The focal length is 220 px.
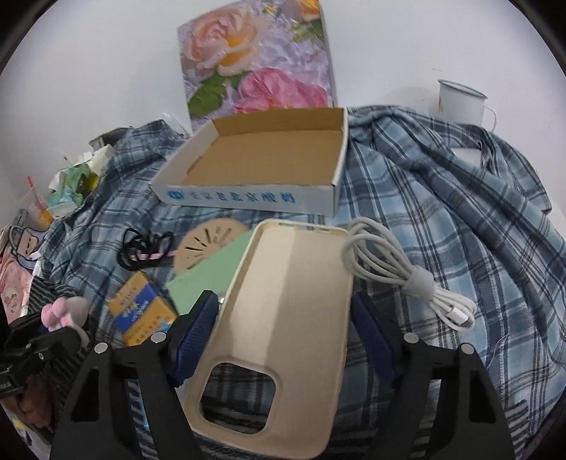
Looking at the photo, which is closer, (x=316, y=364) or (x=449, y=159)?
(x=316, y=364)

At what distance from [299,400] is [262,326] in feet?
0.144

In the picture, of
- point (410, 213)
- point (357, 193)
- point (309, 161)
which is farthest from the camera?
point (309, 161)

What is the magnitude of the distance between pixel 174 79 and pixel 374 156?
0.495 metres

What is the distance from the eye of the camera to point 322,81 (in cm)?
29.2

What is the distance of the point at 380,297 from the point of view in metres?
0.140

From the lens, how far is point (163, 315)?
0.141 m

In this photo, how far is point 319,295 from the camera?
11.6cm

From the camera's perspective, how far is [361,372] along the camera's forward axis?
11.0 cm

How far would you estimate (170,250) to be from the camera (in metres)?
0.210

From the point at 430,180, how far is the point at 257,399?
253 millimetres

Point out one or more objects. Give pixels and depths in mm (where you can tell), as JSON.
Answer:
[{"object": "open cardboard box", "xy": [262, 166], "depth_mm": 274}, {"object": "coiled white charging cable", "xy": [400, 269]}, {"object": "green pouch", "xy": [209, 280], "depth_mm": 153}, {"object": "plaid cloth", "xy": [442, 198], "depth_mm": 177}, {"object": "rose-print board", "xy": [258, 60], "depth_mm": 292}, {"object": "beige phone case", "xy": [283, 318], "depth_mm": 110}]

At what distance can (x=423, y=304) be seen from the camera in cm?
12.4

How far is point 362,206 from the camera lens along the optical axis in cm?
20.1

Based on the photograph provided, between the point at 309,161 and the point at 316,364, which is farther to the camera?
the point at 309,161

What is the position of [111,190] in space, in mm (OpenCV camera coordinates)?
(-354, -94, 341)

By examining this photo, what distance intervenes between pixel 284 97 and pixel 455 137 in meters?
0.299

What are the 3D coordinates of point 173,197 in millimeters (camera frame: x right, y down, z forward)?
(-139, -50, 250)
